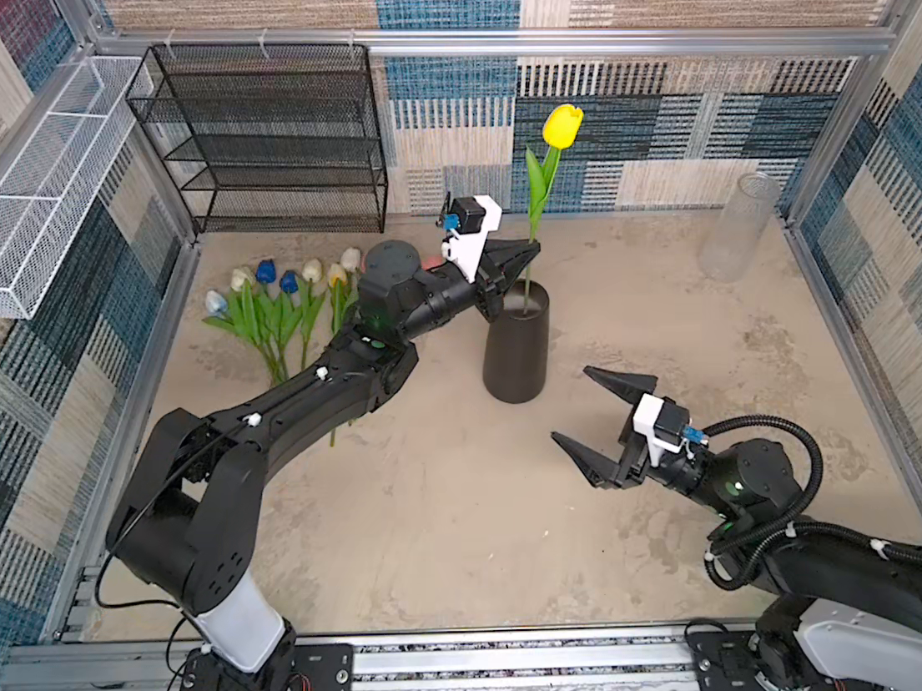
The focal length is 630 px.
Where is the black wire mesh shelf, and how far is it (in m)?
(254, 147), 1.139 m
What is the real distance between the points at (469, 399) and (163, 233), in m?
0.67
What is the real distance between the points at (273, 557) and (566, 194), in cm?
81.8
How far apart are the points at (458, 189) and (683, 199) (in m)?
0.46
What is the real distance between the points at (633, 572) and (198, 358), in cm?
73.7
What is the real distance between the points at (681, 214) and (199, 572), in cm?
109.0
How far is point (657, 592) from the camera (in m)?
0.81
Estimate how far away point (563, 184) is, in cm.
124.1
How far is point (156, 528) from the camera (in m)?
0.46
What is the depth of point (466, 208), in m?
0.66
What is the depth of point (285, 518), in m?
0.87
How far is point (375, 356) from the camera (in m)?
0.65
